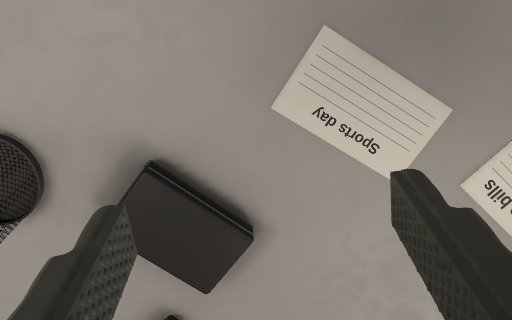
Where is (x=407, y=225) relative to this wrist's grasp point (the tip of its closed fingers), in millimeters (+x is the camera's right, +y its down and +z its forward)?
(43, 1, -22)

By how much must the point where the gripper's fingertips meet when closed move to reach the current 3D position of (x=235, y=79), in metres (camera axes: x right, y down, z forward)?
(-0.017, -0.082, 0.218)

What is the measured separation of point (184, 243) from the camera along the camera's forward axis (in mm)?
406

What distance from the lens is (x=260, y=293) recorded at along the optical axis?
45.6 centimetres

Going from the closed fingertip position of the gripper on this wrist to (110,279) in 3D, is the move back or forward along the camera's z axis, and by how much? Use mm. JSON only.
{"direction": "back", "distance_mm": 24}

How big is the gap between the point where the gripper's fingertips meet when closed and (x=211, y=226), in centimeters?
24.4

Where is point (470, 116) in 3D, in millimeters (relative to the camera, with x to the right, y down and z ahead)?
(175, -36, 395)

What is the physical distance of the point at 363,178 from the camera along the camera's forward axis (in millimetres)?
414

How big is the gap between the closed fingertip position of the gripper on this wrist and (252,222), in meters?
0.27

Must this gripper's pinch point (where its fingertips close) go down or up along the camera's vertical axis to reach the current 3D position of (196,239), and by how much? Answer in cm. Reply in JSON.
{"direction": "down", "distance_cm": 4.9}

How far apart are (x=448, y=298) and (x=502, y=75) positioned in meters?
0.33

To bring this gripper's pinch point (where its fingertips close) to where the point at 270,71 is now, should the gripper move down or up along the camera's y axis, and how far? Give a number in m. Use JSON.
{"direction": "up", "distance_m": 0.088}

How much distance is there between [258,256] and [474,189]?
0.20 m

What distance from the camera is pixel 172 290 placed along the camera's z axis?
1.487 ft

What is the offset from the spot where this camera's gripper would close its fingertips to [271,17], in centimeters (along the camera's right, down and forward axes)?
(1.0, -12.6, 20.1)

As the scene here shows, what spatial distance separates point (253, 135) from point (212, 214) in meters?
0.07

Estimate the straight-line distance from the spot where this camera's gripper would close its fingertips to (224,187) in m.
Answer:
0.25

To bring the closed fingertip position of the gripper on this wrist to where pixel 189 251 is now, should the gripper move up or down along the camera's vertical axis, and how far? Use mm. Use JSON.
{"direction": "down", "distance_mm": 59}

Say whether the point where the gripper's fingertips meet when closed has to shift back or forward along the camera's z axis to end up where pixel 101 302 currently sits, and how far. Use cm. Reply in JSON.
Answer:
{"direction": "back", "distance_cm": 3.4}

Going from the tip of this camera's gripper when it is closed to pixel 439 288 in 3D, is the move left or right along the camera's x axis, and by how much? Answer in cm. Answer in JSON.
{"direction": "right", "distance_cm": 4.4}
